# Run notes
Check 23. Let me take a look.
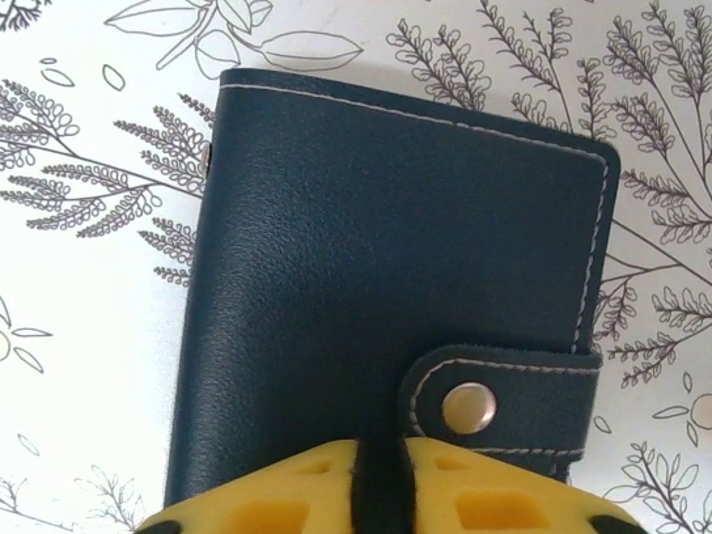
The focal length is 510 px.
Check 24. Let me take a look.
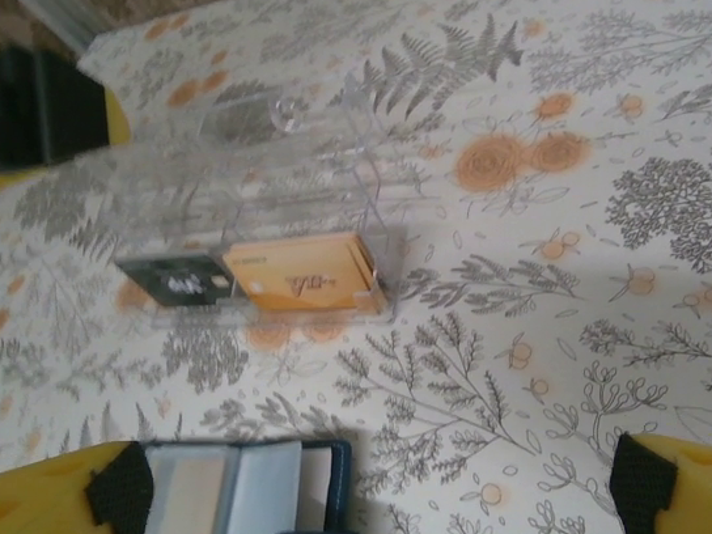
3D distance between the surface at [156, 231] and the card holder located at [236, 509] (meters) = 0.260
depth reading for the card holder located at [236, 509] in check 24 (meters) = 0.269
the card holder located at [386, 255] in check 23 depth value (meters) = 0.096
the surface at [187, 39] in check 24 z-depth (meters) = 0.605
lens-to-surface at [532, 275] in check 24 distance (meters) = 0.273
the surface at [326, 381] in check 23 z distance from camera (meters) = 0.096
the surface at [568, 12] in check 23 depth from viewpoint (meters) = 0.111
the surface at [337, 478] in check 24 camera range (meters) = 0.250
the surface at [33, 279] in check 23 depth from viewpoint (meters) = 0.103
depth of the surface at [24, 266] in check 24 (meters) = 0.517
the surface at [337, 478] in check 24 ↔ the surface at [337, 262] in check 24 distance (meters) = 0.110
